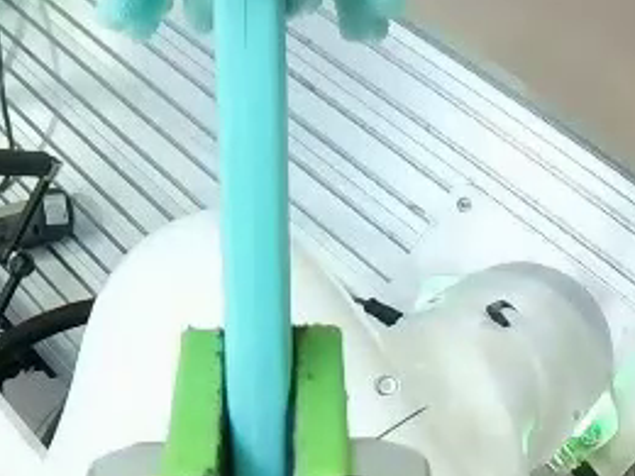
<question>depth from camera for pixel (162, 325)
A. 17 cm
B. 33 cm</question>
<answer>B.</answer>
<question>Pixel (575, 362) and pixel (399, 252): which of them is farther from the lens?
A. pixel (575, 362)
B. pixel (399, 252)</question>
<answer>B.</answer>
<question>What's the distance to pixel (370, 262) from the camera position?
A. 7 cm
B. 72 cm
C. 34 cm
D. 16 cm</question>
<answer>B.</answer>
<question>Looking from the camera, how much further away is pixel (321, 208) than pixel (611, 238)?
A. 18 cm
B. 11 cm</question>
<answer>B.</answer>
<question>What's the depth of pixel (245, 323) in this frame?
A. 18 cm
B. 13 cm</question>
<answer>B.</answer>
